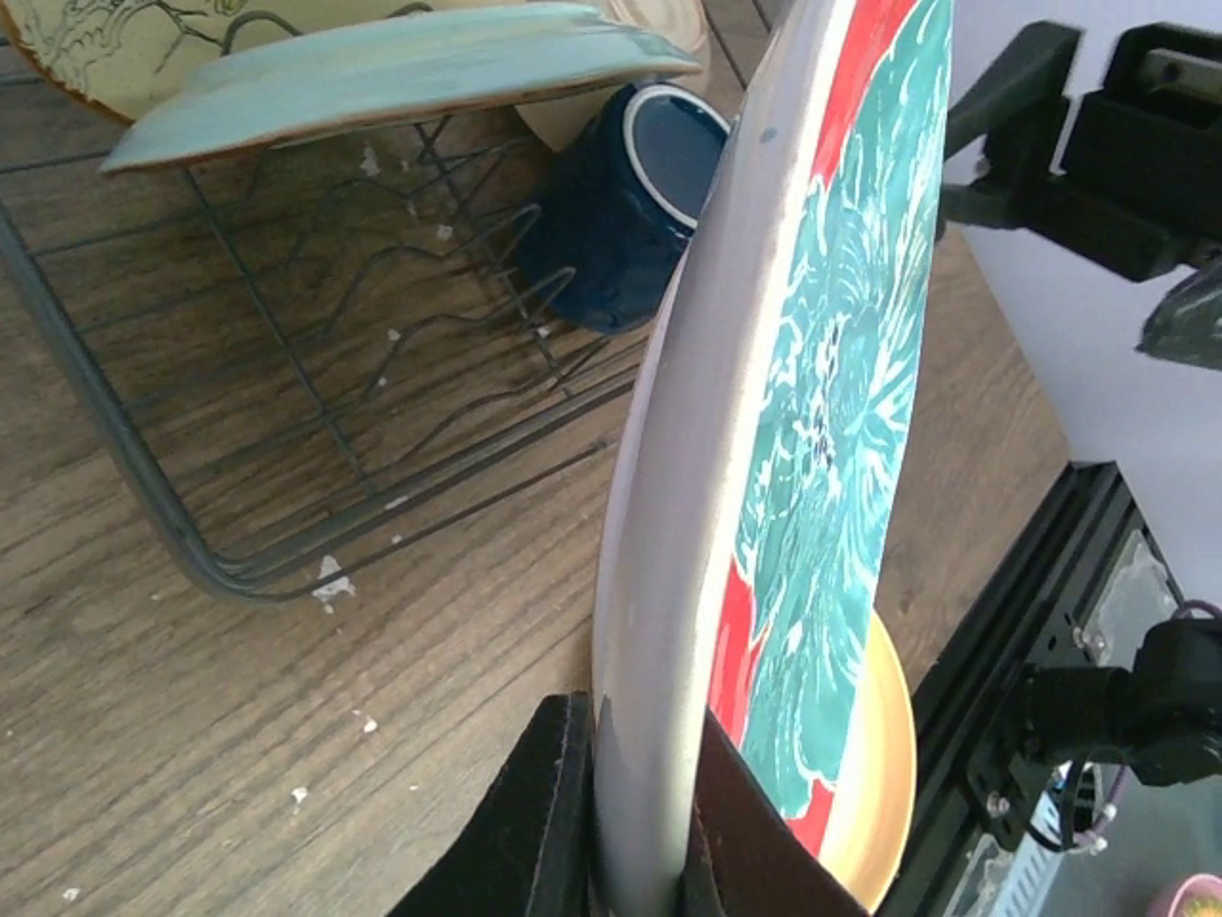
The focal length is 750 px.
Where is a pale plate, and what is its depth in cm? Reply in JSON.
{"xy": [413, 67], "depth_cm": 18.0}
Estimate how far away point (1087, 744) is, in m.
0.482
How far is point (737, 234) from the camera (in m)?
0.071
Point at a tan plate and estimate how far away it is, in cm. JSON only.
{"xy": [875, 793], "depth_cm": 41.1}
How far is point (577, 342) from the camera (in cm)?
38.9
